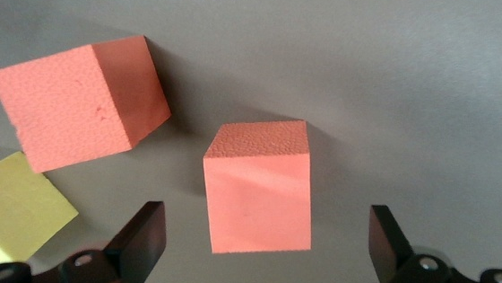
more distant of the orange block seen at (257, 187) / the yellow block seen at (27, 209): the yellow block
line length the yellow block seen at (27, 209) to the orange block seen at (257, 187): 16.8 centimetres
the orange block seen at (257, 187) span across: 5.9 centimetres
